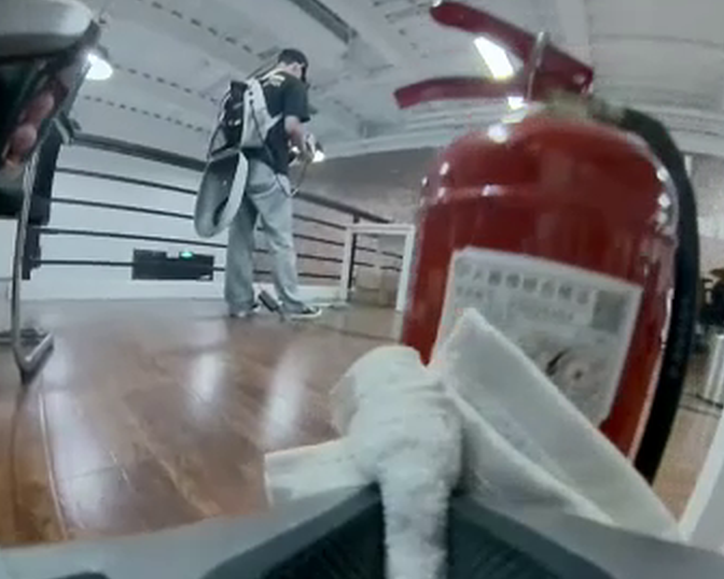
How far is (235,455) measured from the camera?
54.4cm

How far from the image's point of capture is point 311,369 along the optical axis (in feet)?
3.572

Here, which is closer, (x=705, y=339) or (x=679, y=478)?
(x=679, y=478)

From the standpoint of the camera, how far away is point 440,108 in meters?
4.221

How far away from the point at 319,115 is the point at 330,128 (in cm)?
47.5

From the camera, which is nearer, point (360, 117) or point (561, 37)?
point (561, 37)

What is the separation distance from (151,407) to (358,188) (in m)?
5.320

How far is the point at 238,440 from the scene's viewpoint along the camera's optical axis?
595 millimetres

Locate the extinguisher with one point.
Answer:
[561, 300]

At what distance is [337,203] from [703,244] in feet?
13.786

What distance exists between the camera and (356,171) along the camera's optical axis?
5650 mm

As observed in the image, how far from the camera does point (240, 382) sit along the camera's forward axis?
0.908 m

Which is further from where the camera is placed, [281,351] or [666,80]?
[666,80]

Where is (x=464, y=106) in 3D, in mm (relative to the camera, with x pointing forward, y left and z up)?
(4015, -1301, 2523)

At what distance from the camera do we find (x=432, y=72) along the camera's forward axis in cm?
373.7

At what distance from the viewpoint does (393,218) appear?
509.7 cm

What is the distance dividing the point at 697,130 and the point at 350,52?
4.371 m

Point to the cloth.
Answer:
(425, 474)

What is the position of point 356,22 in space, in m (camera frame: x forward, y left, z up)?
(2.795, 0.148, 2.627)
